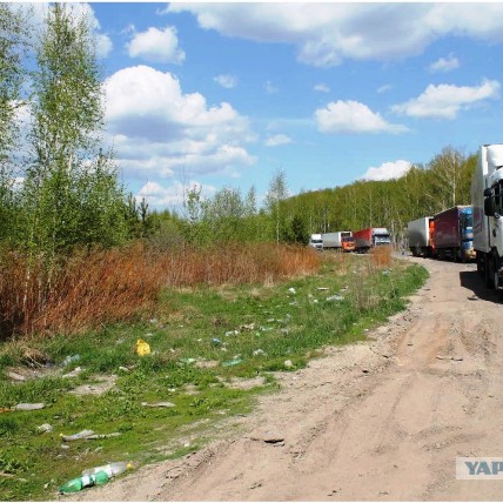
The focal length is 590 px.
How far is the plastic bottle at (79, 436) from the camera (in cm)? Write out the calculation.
Endpoints: (60, 437), (94, 433)
True size ≈ 36.1 cm
Apparent size = √((94 - 60)² + (437 - 433)²) = 34 px
Distance from the camera = focal length · true size / apparent size = 590 · 36.1 / 34 = 626.4 cm
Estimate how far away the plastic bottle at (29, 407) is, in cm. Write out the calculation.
Endpoints: (14, 406), (44, 406)
True size ≈ 39.1 cm
Apparent size = 44 - 14 = 30 px
Distance from the camera = focal length · true size / apparent size = 590 · 39.1 / 30 = 769.0 cm
